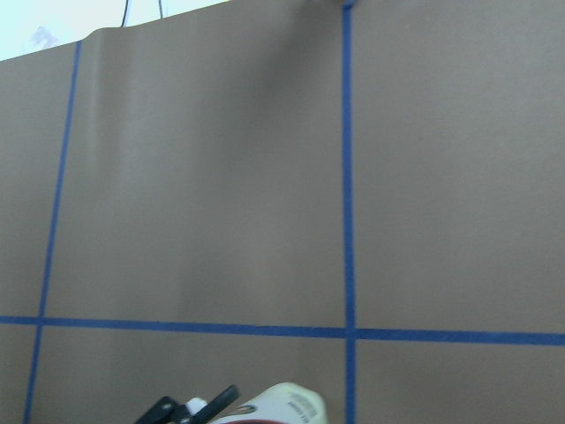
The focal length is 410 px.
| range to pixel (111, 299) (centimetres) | 49.5 |
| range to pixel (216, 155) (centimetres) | 48.4 |
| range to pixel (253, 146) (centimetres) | 47.0 |
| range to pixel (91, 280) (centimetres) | 51.1 |
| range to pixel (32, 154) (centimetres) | 59.0 |
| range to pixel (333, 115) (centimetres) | 44.5 |
